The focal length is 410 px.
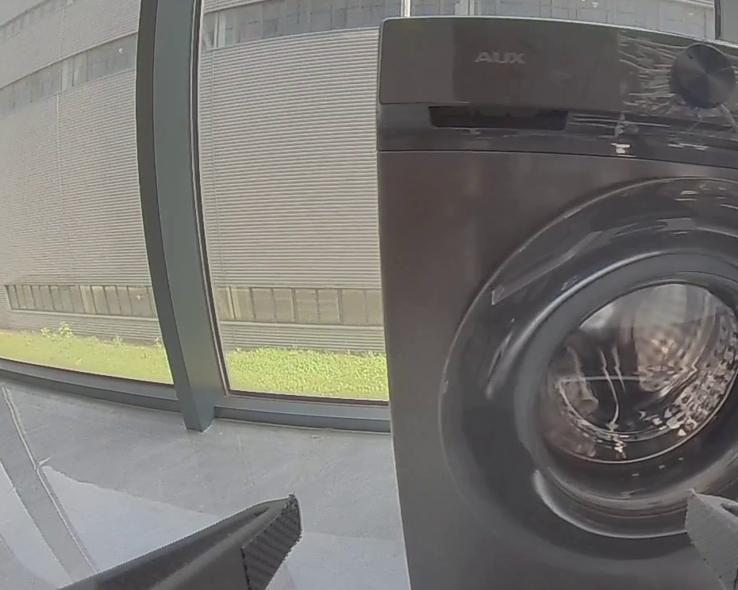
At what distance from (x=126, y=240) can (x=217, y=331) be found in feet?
1.41

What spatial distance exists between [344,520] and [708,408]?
75.3 cm

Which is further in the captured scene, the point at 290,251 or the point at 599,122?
the point at 290,251

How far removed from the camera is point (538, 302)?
1.102ft

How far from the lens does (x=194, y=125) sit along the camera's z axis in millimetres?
1133

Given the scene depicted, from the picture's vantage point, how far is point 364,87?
0.99 metres

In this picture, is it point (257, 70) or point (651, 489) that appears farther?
point (257, 70)

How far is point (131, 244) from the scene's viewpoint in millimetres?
1305

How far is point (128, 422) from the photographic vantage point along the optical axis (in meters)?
1.30

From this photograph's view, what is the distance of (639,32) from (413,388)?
0.41 m

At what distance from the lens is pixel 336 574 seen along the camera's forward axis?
27.80 inches

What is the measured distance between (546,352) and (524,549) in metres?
0.27

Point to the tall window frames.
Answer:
(175, 85)

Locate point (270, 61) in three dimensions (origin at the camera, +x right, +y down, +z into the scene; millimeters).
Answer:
(-287, -615, 1039)

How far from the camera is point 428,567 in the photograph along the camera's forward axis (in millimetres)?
495

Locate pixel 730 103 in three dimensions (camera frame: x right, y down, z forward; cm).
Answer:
(30.8, -17.8, 25.2)

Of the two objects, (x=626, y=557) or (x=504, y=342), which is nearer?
(x=504, y=342)

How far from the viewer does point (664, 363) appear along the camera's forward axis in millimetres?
366
